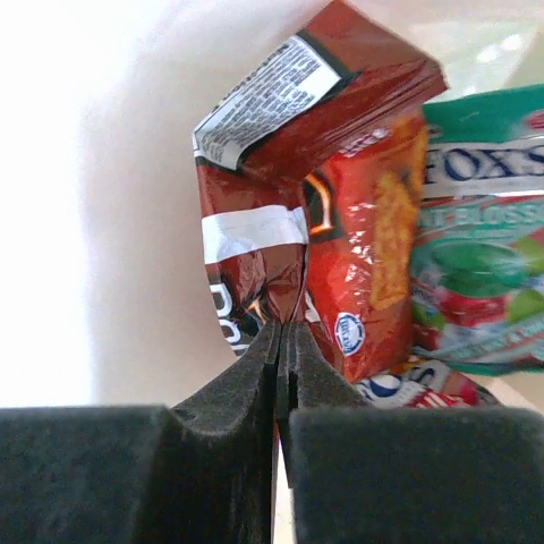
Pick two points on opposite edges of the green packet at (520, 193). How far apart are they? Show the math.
Real size: about 14.1 cm
Edge pixels: (517, 89), (527, 368)
Apparent size = sqrt((527 - 517)^2 + (368 - 89)^2) = 279 px
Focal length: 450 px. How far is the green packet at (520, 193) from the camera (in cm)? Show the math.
Depth = focal length * real size / apparent size = 450 * 14.1 / 279 = 22.7 cm
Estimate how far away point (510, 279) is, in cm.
23.2
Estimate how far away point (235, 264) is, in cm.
14.7
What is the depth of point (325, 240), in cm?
19.5
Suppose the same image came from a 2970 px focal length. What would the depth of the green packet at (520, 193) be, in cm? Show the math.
Depth = focal length * real size / apparent size = 2970 * 14.1 / 279 = 150.1 cm
